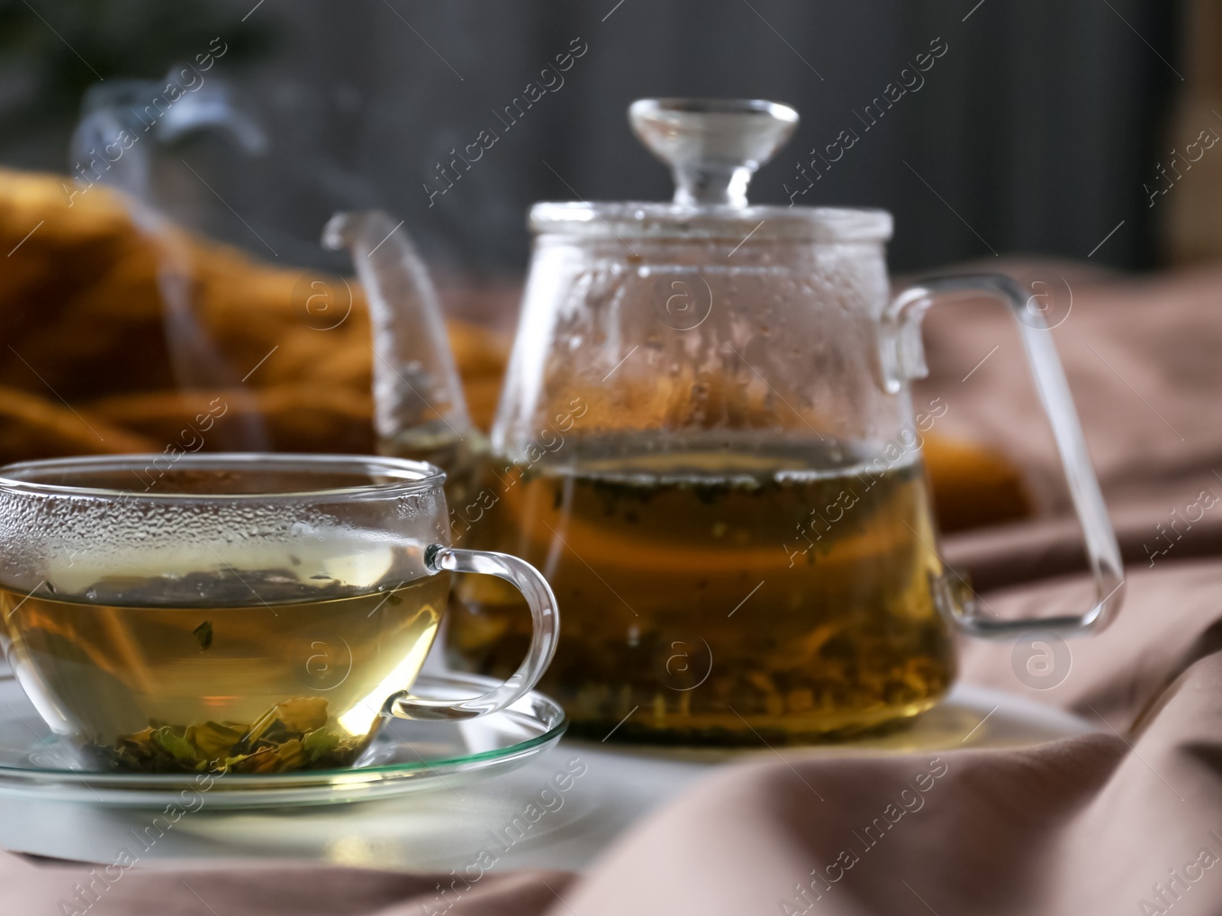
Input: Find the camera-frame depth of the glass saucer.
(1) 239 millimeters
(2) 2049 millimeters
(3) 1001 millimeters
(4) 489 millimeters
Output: 4
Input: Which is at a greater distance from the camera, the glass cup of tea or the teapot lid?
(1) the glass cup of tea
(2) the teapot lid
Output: 2
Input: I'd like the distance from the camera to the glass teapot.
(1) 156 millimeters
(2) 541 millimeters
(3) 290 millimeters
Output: 2
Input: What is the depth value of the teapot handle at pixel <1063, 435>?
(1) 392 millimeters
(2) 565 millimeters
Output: 2
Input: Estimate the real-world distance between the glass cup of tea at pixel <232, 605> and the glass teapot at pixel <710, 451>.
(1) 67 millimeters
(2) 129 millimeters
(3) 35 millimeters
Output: 2
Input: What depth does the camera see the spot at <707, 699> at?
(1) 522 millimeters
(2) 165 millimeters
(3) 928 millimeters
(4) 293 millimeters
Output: 1
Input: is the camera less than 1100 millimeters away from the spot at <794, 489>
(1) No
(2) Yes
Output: 2
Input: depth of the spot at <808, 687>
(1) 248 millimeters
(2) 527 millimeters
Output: 2
